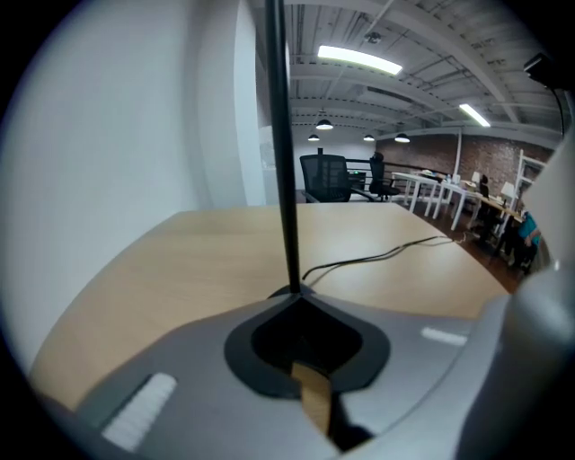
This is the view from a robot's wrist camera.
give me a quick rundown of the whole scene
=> It's a fisheye view over a light wood tabletop in an open office, with a grey and black gripper filling the foreground and a black cable lying on the table. A white wall is on the left, and black office chairs, white desks and a brick wall are in the background. The ceiling is white with exposed beams, bright light panels and hanging lamps.
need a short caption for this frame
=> Wrist-cam view of a wooden table in an open office
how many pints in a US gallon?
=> 8 pints
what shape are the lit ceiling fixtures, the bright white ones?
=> They're long, narrow rectangles.
What's the camera depth reading for the spot at [280, 135], in cm?
=> 7.5 cm
